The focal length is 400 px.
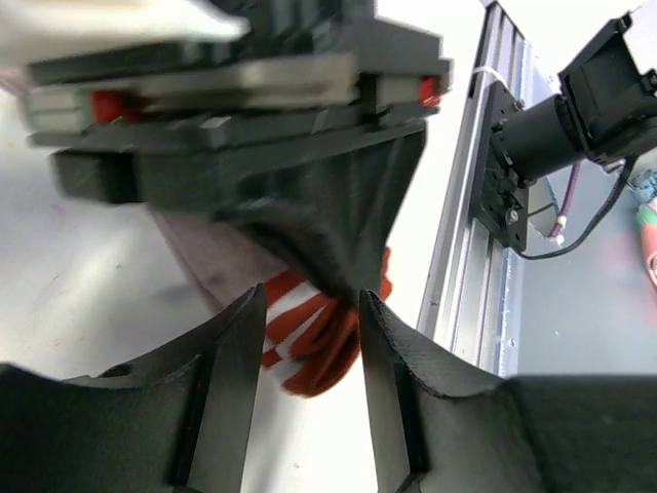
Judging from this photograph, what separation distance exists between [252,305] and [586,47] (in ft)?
1.059

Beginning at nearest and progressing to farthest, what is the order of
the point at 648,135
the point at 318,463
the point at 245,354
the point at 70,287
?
the point at 245,354 < the point at 70,287 < the point at 318,463 < the point at 648,135

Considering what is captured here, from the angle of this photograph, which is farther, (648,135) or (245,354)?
(648,135)

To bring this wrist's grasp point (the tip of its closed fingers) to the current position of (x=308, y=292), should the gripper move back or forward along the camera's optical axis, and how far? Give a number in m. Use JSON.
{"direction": "forward", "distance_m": 0.032}

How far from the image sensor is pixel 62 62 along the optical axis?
0.073m

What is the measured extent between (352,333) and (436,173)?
0.648 feet

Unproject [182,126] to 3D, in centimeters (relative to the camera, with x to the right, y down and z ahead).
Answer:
(-2.2, -1.9, 6.2)

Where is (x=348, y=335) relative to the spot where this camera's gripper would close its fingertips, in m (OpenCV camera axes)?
(0.014, 0.016, 0.009)

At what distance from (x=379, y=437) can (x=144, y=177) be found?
0.075 m

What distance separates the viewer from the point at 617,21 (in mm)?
271

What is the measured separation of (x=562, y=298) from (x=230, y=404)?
376 mm

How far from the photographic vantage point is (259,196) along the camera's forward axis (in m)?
0.078

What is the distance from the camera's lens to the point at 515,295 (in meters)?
0.326

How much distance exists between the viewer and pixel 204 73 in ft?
0.207

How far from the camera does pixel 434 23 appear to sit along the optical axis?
0.401 m

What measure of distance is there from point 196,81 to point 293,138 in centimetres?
2.0

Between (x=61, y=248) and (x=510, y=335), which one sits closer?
(x=61, y=248)

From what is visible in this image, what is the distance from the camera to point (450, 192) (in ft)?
1.043

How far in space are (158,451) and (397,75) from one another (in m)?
0.094

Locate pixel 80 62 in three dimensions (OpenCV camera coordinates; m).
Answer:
(-0.043, -0.033, 0.070)

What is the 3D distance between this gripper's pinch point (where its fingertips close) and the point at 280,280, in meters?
0.034

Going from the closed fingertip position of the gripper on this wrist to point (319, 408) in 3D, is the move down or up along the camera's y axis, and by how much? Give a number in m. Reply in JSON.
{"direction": "down", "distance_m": 0.057}

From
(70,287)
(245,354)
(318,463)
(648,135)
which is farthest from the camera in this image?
(648,135)

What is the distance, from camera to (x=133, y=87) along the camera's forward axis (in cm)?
7.3

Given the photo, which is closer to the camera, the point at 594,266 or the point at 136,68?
the point at 136,68

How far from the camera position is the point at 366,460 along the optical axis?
194 millimetres

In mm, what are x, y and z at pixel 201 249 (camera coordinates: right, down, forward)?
(-53, 0, 170)
